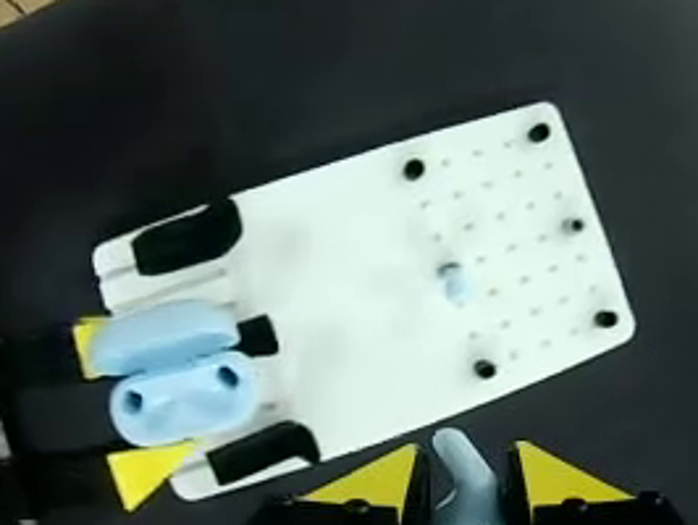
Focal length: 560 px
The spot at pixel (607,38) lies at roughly 33 centimetres from the camera.
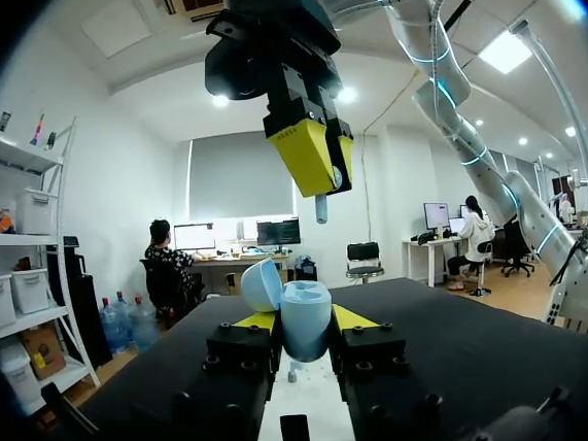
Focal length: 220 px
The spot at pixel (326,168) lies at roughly 10 centimetres from the camera.
